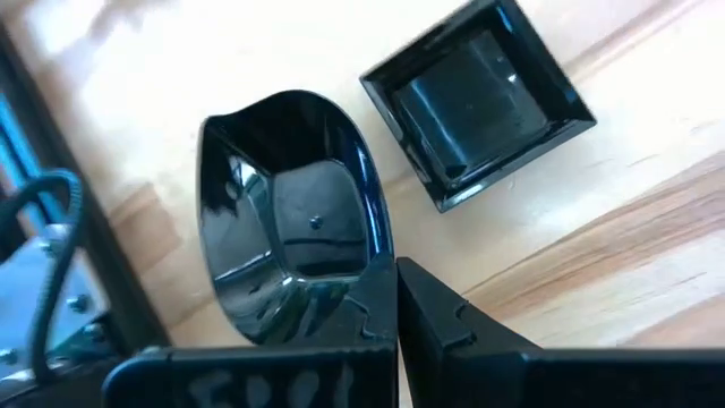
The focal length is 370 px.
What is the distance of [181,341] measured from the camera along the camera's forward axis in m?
0.19

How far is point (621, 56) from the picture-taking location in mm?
134

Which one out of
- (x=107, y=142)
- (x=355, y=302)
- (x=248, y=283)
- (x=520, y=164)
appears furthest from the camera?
(x=107, y=142)

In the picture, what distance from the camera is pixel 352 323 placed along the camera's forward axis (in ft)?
0.22

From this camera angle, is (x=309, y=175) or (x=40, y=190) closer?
(x=309, y=175)

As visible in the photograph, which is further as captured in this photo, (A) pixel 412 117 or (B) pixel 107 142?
(B) pixel 107 142

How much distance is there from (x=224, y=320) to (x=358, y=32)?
150 mm

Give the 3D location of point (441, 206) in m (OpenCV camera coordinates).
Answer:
(0.028, 0.000, 0.136)

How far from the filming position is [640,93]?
13.3cm

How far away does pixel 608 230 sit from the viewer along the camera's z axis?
13.7cm

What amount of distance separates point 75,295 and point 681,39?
273 millimetres

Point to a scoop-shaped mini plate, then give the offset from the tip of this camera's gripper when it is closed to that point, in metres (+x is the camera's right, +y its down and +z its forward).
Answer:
(288,245), offset (-0.043, -0.003, 0.044)

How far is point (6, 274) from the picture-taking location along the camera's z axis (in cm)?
17.9

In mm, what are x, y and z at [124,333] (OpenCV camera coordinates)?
(-115, 60, 172)

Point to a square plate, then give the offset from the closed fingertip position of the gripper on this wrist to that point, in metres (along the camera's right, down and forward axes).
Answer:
(478, 104), offset (0.034, -0.059, 0.034)

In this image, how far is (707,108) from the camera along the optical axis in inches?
5.04

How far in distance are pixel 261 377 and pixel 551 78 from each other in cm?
13.4

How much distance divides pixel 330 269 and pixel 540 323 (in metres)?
0.09

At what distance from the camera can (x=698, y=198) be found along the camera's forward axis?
0.426 feet
